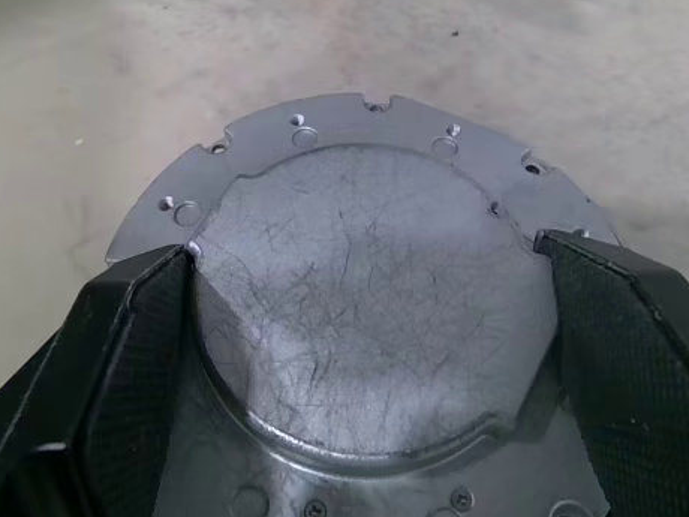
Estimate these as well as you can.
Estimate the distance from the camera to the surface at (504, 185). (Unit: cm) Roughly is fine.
Roughly 11 centimetres.
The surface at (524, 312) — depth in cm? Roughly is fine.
10 centimetres, roughly.
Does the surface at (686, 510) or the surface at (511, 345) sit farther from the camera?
I think the surface at (511, 345).
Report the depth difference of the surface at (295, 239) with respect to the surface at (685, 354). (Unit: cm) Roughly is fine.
3 centimetres more distance.
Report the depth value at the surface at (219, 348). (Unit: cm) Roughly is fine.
Maybe 9 centimetres.
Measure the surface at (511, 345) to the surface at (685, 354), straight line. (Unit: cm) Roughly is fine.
That's roughly 3 centimetres.
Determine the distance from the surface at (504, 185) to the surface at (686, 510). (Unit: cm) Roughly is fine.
Around 6 centimetres.
